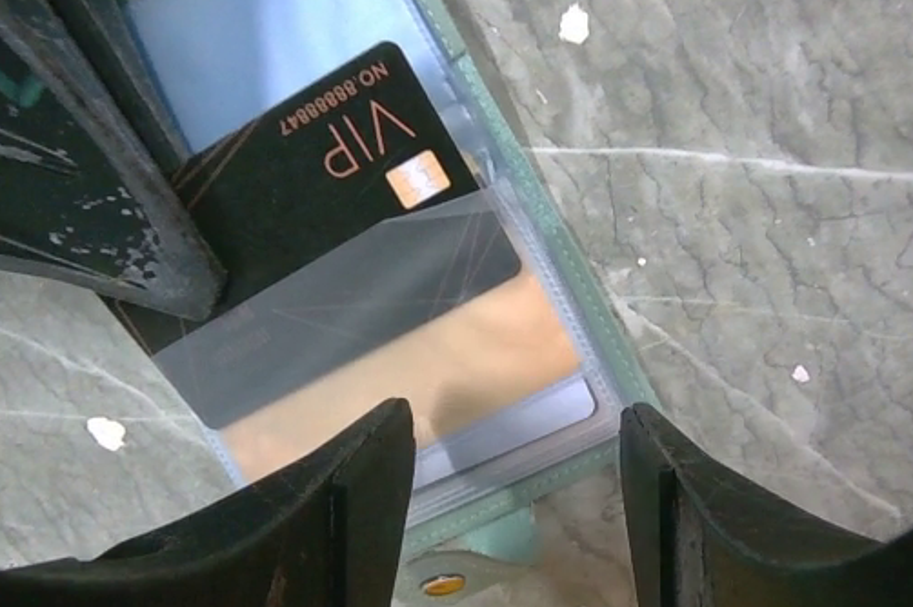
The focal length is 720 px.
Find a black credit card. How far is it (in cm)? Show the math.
Position in the image: (313, 200)
Edges: (231, 135), (359, 355)
Span in pixels = sqrt((359 - 231)**2 + (355 - 135)**2) = 255 px
Real span ~ 5.3 cm
Depth = focal length * real span / span in pixels = 720 * 5.3 / 255 = 15.0 cm
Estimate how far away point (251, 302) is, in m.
0.159
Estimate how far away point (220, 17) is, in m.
0.159
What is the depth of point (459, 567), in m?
0.183
